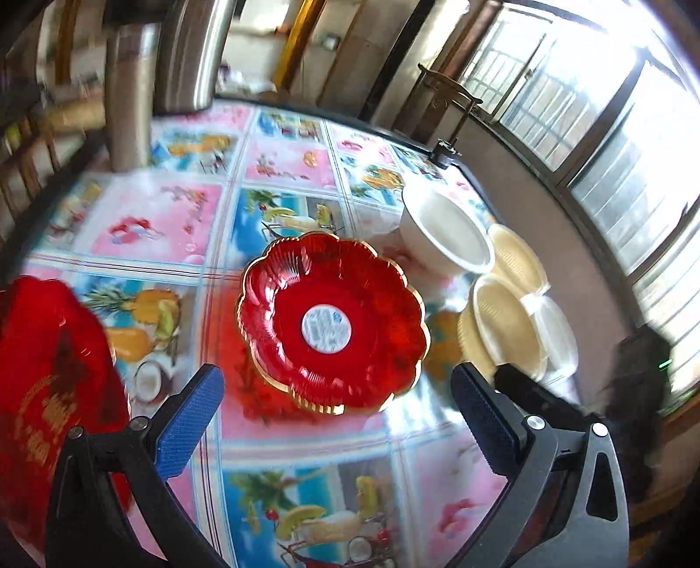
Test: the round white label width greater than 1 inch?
Yes
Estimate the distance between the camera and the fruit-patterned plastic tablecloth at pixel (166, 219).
9.7 inches
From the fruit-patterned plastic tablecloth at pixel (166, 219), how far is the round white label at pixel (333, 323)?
8.3 inches
